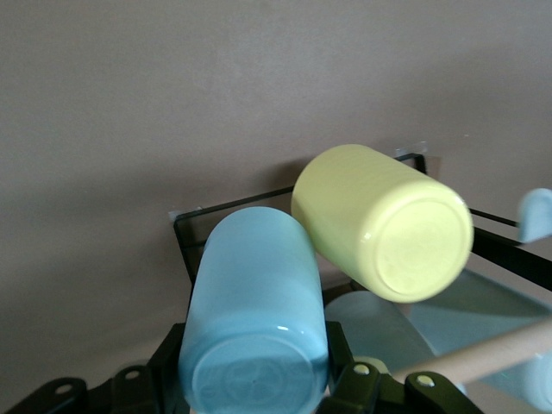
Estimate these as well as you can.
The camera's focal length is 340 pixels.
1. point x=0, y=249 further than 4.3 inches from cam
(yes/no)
yes
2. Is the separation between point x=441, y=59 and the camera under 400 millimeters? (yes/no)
yes
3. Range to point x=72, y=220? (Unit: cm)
That's 26.9 centimeters.
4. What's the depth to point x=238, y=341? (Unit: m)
It's 0.114 meters away.
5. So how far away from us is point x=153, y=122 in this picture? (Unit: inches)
About 10.4 inches.
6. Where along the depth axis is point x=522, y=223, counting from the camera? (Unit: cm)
Somewhere near 16.2 centimeters.
